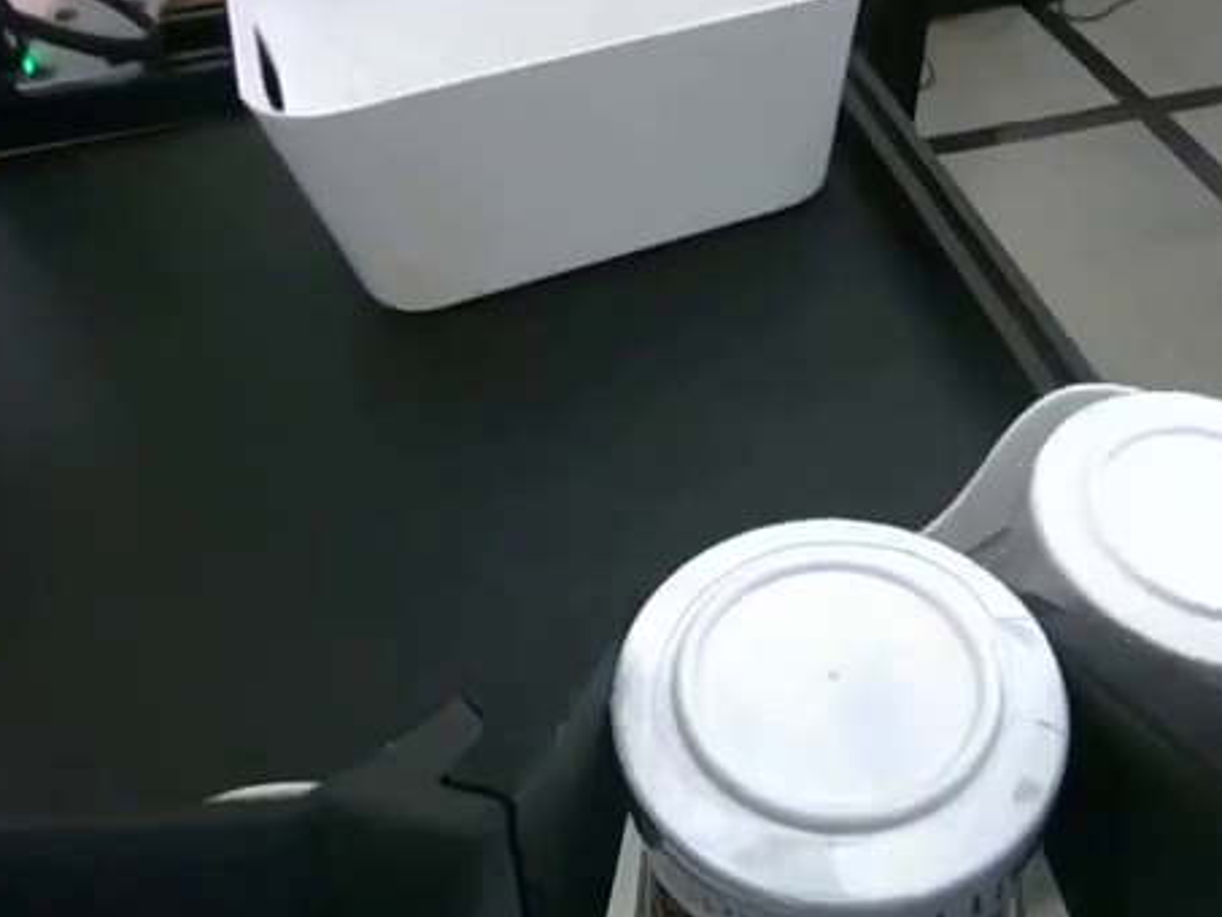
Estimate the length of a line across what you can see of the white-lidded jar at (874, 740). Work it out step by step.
True size ≈ 4.3 cm
Edge pixels: (613, 740), (1066, 740)
Apparent size = 1066 − 613 = 453 px
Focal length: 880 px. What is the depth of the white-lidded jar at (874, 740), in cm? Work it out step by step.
Depth = focal length × true size ÷ apparent size = 880 × 4.3 ÷ 453 = 8.4 cm
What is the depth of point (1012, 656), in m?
0.088
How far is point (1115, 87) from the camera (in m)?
1.958
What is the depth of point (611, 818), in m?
0.087
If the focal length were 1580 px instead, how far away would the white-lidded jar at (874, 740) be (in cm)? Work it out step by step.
Depth = focal length × true size ÷ apparent size = 1580 × 4.3 ÷ 453 = 15.0 cm
